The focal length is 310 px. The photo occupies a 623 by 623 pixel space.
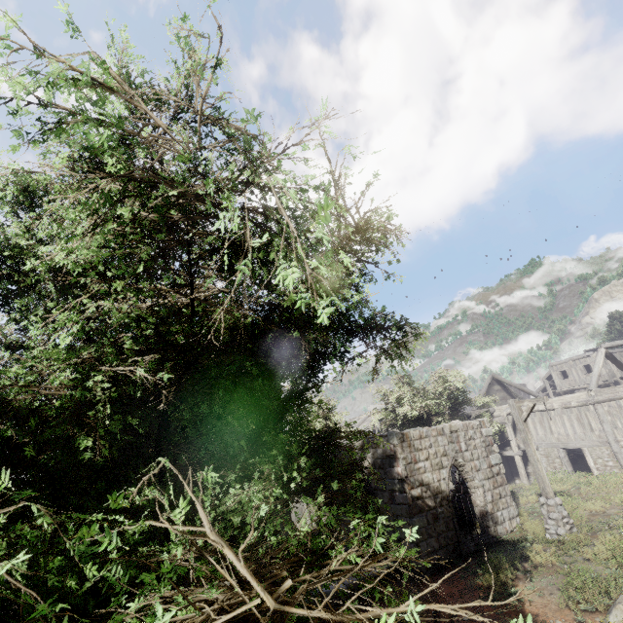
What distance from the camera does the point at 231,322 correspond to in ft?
14.0

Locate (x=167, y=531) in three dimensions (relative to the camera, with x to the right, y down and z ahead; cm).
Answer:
(-201, 307, 436)

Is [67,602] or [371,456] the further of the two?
[371,456]

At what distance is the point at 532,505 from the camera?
15.2m

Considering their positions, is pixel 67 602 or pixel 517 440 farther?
pixel 517 440

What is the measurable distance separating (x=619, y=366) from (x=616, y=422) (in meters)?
7.58

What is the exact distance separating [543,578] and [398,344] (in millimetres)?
9147

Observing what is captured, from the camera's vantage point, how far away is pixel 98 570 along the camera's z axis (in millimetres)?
2801

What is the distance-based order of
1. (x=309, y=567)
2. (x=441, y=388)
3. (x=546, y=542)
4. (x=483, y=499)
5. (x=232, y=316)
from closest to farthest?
(x=309, y=567)
(x=232, y=316)
(x=546, y=542)
(x=483, y=499)
(x=441, y=388)

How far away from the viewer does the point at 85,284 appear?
4719 millimetres

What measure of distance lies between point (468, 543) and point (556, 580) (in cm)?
371

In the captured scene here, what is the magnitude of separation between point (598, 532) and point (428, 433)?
236 inches

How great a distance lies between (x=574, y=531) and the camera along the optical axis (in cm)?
1097

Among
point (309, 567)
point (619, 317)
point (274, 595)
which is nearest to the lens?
point (274, 595)

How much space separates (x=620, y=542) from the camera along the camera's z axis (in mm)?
9641

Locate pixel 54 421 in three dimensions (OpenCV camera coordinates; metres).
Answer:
(-2.77, 1.19, 3.35)

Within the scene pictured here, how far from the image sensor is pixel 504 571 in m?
9.54

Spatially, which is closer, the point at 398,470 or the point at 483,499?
the point at 398,470

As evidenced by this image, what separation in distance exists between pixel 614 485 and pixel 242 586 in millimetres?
19829

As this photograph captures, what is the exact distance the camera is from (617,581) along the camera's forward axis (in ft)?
26.0

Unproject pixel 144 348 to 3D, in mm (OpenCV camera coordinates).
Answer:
(-2244, 491, 4188)

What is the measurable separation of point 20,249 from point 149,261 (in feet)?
8.98

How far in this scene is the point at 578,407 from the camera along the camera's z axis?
20.8 m
